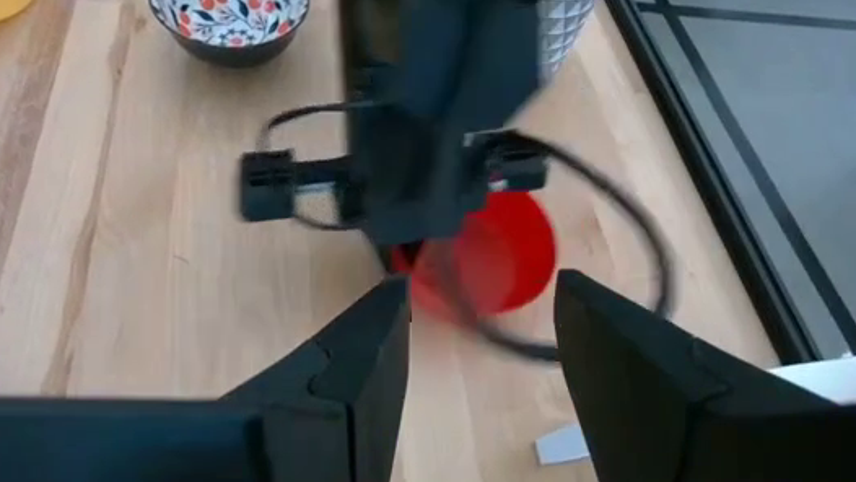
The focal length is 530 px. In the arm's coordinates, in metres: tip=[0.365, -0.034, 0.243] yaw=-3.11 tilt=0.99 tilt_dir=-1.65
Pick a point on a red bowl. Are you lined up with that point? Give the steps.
Red bowl: at (493, 251)
Where the gripper would land, going straight down: (376, 475)
Gap right in the image ≈ 0.071 m
Gap up in the image ≈ 0.138 m
Image right, in the arm's axes = (cos(yaw), sin(yaw)) = (cos(-3.11), sin(-3.11)) = (-1.000, -0.032)
Image up, in the arm's axes = (-sin(yaw), cos(yaw)) = (0.032, -1.000)
Move = gap right × image right + gap up × image up = 0.071 × (-1.000, -0.032) + 0.138 × (0.032, -1.000) = (-0.067, -0.140) m
Goal = tip + move = (0.365, -0.034) + (-0.067, -0.140) = (0.298, -0.174) m
Length of the move = √((-0.067)² + (-0.140)²) = 0.155 m
Lined up (within 0.02 m)? 0.155 ≥ 0.02, so no
